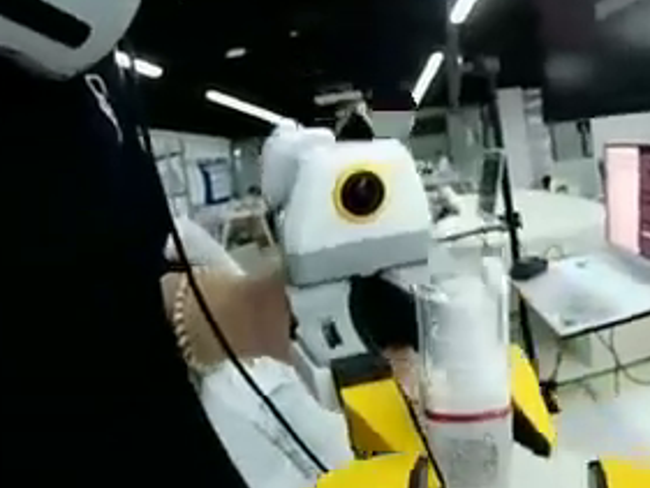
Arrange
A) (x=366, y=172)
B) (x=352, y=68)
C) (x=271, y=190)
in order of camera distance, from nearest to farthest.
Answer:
(x=366, y=172), (x=271, y=190), (x=352, y=68)

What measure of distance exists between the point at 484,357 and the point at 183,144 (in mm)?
6328

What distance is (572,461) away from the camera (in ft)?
1.714

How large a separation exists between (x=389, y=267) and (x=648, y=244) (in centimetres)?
74.6

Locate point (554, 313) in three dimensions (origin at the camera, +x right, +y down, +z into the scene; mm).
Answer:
(370, 118, 732)

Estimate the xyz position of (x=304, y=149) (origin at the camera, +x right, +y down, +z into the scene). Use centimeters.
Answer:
(-1.2, -4.8, 24.9)

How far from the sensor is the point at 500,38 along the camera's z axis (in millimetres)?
4896

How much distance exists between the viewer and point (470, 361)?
0.133 meters

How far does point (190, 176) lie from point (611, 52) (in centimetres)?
576.3

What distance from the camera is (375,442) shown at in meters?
0.159

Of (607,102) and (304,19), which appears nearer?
(607,102)

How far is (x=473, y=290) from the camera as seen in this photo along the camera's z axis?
0.440ft

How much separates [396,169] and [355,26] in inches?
194.43

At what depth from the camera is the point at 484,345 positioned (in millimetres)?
132

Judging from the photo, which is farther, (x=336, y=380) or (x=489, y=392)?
(x=336, y=380)

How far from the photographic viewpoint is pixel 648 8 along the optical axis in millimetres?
536

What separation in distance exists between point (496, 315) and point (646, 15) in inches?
26.94

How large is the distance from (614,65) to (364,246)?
2.274 ft

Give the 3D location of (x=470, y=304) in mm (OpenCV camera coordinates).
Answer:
(40, 17, 132)

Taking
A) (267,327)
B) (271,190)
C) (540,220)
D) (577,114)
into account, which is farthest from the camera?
(540,220)

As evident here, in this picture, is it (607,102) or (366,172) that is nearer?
(366,172)

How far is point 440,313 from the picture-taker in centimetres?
13.4

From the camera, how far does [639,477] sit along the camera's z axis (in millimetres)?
75
